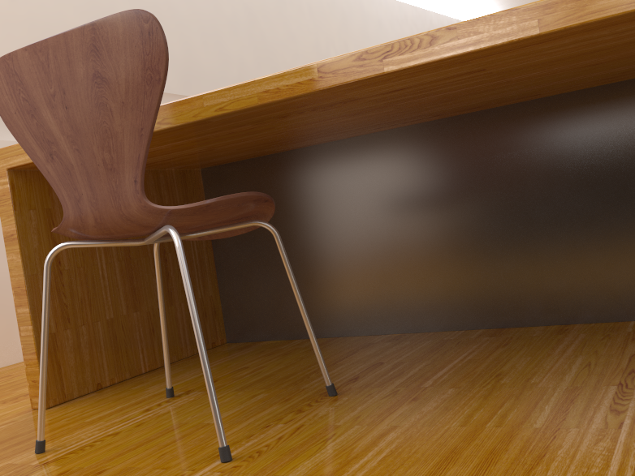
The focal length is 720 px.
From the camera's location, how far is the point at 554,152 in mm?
1761

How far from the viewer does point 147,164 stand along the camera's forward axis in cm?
192

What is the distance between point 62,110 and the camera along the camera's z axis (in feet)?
3.82

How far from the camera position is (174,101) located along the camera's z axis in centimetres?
138

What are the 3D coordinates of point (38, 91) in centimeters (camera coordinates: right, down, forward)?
(-46, -24, 118)

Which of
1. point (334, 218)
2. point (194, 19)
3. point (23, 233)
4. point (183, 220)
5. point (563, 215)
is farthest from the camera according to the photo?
point (194, 19)

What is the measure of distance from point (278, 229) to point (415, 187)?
1.45 ft

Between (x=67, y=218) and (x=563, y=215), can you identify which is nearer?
(x=67, y=218)

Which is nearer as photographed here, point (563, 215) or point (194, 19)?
point (563, 215)

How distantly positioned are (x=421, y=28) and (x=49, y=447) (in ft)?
20.4

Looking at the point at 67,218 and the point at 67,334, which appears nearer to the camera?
the point at 67,218

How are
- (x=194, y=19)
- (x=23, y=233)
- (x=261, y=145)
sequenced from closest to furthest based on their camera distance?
(x=23, y=233), (x=261, y=145), (x=194, y=19)

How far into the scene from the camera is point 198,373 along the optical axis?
1817mm

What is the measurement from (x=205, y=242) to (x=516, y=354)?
1.07 m

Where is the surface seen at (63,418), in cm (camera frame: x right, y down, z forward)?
(-54, 39, 152)

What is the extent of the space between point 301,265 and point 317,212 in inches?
6.6

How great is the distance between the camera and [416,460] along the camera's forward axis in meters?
0.96

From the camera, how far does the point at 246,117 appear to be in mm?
1396

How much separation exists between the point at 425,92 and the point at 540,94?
414 mm

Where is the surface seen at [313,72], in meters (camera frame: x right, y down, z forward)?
(-0.01, -0.28, 1.24)

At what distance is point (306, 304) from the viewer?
212 cm

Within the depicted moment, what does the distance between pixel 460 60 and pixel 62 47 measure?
629 millimetres

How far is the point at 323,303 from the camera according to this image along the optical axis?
209cm
